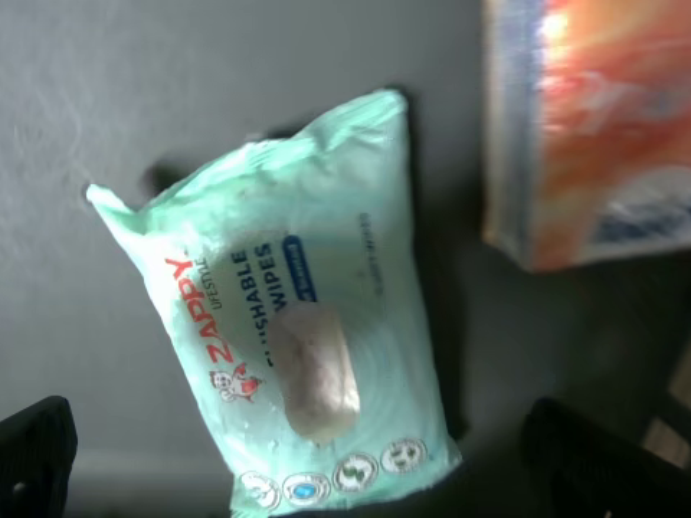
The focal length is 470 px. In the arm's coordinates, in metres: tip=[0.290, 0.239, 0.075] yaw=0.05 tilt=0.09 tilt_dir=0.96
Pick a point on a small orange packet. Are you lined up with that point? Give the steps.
Small orange packet: pixel (618, 114)
Where the gripper would land: (284, 349)
Error right in the picture ≈ 0.074 m
Error up in the picture ≈ 0.059 m
Picture right, in the arm's axes = (cos(yaw), sin(yaw)) = (cos(0.05), sin(0.05)) = (0.999, 0.050)
Picture up, in the arm's axes = (-sin(yaw), cos(yaw)) = (-0.050, 0.999)
Move = error right · picture right + error up · picture up = 0.074 · (0.999, 0.050) + 0.059 · (-0.050, 0.999) = (0.071, 0.063) m
Goal = tip + move = (0.290, 0.239) + (0.071, 0.063) = (0.361, 0.302) m
Distance to move = √(0.071² + 0.063²) = 0.095 m
Lined up (within 0.02 m)? 0.095 ≥ 0.02, so no
